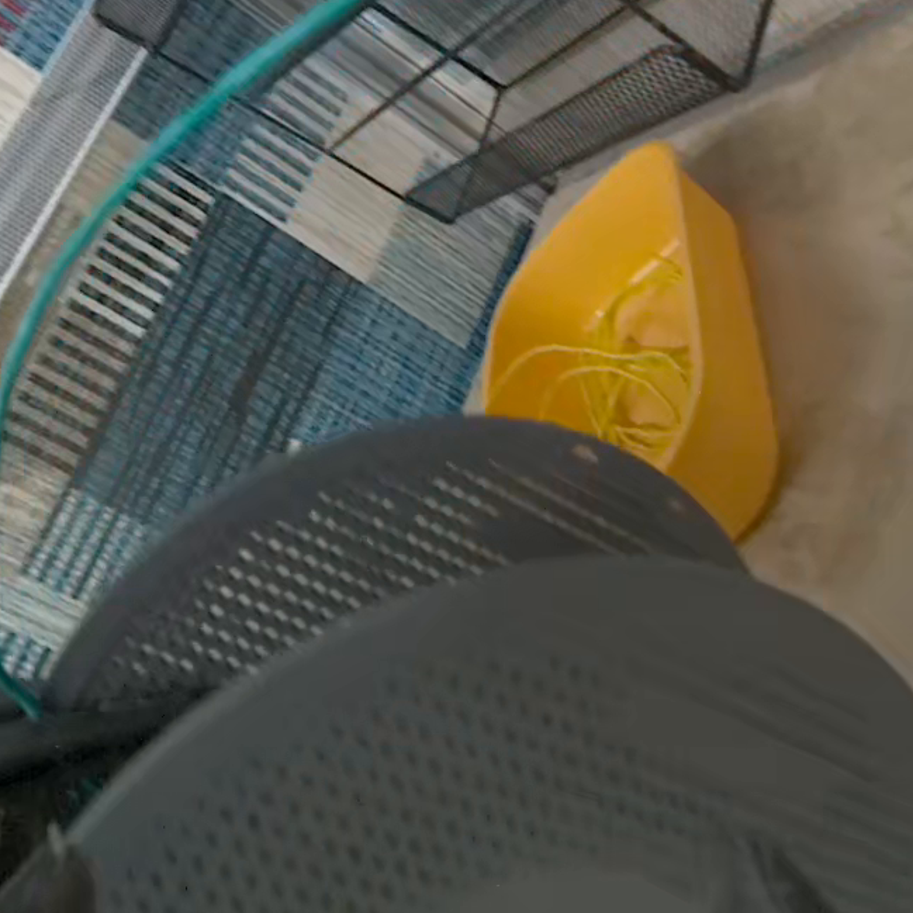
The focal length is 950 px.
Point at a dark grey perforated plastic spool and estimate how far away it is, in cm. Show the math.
Position in the image: (412, 505)
Opposite edges: (97, 603), (660, 474)
Apparent size = √((660 - 97)² + (603 - 474)²) = 578 px
Physical size ≈ 13.0 cm
Distance from the camera = focal length × physical size / apparent size = 950 × 13.0 / 578 = 21.4 cm
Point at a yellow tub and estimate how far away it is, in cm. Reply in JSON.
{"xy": [637, 318], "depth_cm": 58.6}
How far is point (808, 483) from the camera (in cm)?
41.0
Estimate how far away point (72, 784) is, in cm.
19.7
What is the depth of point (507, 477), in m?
0.215
